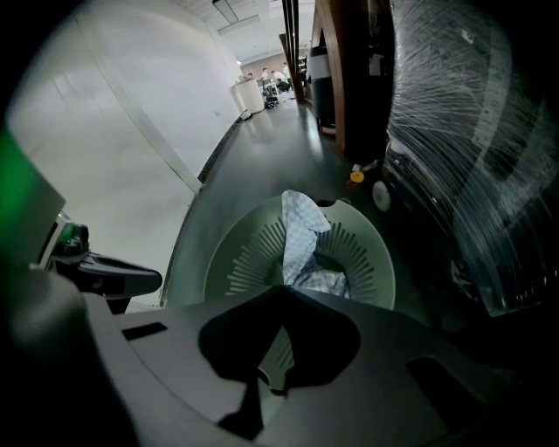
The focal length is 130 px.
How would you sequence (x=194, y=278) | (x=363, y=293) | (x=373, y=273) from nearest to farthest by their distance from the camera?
1. (x=373, y=273)
2. (x=363, y=293)
3. (x=194, y=278)

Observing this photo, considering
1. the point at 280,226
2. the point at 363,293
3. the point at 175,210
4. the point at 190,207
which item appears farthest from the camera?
the point at 190,207

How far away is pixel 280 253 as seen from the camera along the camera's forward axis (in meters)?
0.474

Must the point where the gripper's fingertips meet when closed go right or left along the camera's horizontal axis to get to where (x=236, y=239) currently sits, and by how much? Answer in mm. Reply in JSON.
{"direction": "left", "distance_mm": 103}

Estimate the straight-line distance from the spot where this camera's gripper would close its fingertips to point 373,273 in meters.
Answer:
0.210

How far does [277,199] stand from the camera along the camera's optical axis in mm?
296

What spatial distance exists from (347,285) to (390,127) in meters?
0.517

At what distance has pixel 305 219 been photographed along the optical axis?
314 millimetres

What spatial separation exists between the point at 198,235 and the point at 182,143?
0.844 metres

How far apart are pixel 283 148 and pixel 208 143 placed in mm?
900

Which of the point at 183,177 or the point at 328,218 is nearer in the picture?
the point at 328,218

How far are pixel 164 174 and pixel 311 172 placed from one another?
3.323 ft

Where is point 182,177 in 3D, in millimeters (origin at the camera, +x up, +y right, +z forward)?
(365, -796, 860)

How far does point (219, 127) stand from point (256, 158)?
1.090 meters

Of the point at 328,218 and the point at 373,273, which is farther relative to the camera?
the point at 328,218

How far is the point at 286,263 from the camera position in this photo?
40.7 cm

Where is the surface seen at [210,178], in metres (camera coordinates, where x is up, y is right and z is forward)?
(0.428, -0.689, 1.113)

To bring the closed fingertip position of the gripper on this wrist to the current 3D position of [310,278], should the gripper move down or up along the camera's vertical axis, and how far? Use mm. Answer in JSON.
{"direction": "down", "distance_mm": 114}

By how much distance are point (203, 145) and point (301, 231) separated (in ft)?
4.881

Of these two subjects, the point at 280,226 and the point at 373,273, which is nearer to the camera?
the point at 373,273

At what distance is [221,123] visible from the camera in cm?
152.6

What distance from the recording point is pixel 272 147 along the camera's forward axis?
109.6cm

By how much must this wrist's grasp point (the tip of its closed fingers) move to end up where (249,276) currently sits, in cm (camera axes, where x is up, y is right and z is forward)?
(-9.6, -9.0, 25.0)

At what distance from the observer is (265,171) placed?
89.7 cm

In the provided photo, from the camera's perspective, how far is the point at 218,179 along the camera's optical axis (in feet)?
3.423

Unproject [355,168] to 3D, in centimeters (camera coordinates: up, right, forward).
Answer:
(26.5, 34.7, 56.3)

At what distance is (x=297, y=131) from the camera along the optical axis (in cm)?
117.6
